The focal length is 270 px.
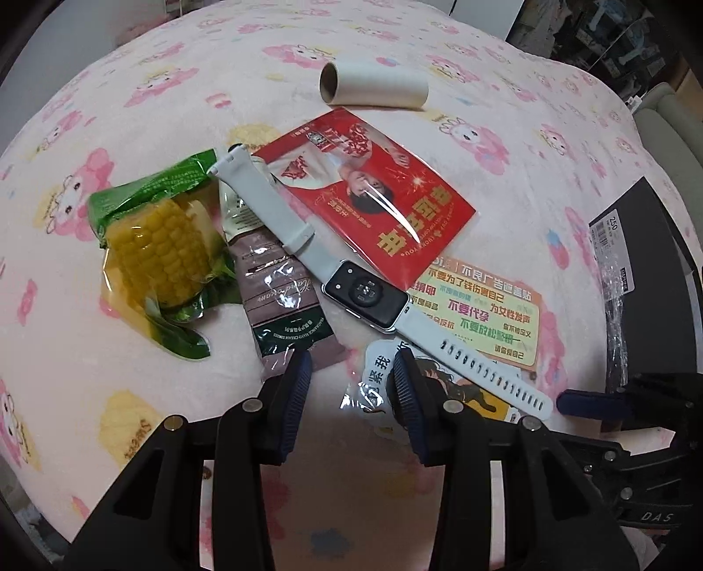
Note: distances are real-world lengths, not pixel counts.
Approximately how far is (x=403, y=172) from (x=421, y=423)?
0.152m

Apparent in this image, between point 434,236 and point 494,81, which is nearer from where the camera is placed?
point 434,236

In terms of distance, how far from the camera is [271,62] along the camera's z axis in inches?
8.08

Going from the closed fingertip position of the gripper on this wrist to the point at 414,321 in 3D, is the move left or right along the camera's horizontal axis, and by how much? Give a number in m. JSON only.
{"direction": "right", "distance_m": 0.032}

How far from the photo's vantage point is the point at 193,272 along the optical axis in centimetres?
11.1

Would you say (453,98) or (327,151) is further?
(453,98)

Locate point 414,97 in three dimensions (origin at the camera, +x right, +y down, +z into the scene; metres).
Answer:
(0.061, -0.178, 0.204)

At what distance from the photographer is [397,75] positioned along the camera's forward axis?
0.187m

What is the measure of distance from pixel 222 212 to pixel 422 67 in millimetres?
339

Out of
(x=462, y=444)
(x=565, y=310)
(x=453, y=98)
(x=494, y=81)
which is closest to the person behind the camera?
(x=462, y=444)

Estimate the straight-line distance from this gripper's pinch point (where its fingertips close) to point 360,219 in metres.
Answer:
0.074

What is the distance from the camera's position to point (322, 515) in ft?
0.287

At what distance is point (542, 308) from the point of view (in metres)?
0.147

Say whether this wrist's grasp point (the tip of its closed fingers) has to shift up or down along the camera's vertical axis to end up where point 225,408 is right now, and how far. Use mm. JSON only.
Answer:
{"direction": "down", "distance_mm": 19}

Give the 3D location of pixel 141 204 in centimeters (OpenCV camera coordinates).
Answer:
(-10.2, -4.0, 9.8)

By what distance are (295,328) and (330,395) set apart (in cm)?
3.5

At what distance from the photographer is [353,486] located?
0.315ft

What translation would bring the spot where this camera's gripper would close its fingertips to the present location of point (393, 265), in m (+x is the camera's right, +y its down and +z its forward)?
(0.023, -0.046, 0.010)

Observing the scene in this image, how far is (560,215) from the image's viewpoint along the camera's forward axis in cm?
18.9

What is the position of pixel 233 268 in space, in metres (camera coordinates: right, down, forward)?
(-0.058, -0.009, 0.126)

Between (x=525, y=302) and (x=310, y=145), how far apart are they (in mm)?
175

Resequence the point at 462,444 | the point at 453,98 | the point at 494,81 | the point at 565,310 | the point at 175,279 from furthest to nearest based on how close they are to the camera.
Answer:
the point at 494,81, the point at 453,98, the point at 565,310, the point at 175,279, the point at 462,444

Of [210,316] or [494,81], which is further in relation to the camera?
[494,81]

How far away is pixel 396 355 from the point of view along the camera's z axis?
4.52 inches

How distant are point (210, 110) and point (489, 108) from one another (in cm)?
31.4

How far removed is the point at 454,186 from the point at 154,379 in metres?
0.214

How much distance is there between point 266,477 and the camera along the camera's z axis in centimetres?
9.2
